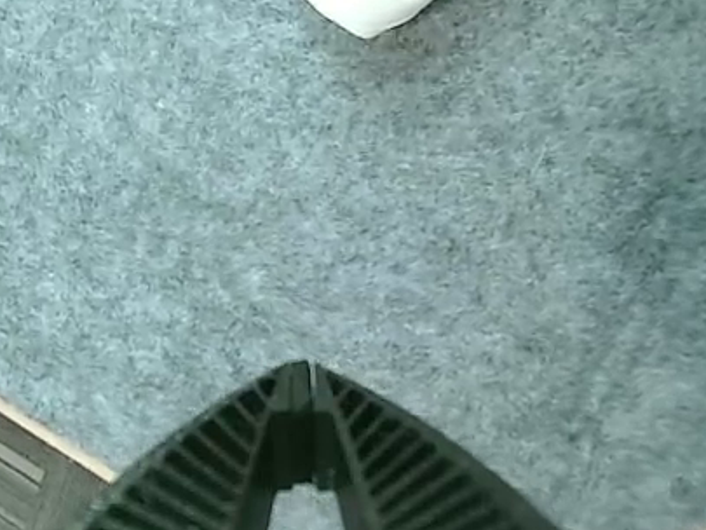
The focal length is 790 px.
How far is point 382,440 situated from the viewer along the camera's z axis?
111mm

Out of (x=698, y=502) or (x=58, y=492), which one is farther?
(x=58, y=492)

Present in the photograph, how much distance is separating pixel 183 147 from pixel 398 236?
0.08 meters

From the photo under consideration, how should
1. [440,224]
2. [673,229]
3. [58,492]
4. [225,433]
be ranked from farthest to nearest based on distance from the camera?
[58,492]
[440,224]
[673,229]
[225,433]

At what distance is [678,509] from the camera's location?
0.20 m

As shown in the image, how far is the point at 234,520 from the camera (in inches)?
3.69

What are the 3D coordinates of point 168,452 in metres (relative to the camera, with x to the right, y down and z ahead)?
(-0.025, 0.025, 0.107)

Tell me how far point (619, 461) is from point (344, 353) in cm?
8.3

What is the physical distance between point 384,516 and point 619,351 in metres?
0.13

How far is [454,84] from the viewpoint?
218 millimetres

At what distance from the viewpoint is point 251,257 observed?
0.25 m

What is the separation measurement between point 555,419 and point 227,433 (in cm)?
12.9

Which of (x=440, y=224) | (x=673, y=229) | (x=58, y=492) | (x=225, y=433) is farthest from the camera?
(x=58, y=492)

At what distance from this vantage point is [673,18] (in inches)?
7.73

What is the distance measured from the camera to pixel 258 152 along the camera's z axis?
0.24 m

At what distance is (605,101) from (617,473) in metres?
0.10

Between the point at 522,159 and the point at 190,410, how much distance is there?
13.4 cm

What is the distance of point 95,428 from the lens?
0.28 m

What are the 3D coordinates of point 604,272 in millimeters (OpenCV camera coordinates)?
(67, 2, 208)

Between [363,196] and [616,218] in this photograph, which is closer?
[616,218]

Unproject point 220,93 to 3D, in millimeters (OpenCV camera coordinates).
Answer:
(-41, -54, 245)

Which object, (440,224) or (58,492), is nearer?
(440,224)

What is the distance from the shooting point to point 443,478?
10.0 cm
